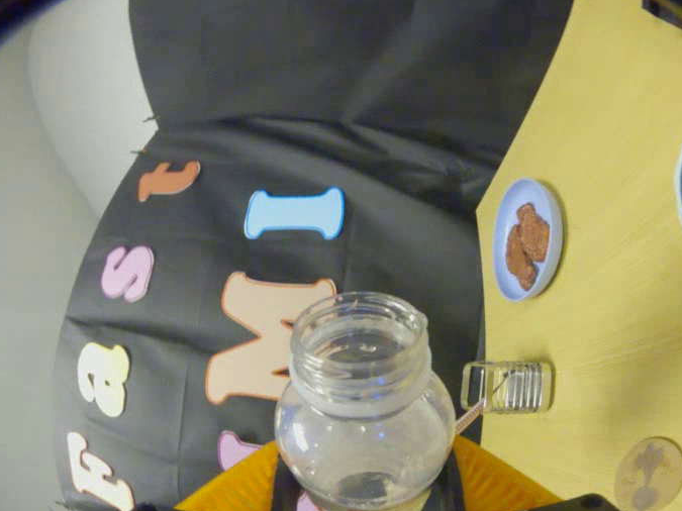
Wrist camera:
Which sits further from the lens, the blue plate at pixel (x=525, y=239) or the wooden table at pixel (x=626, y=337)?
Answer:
blue plate
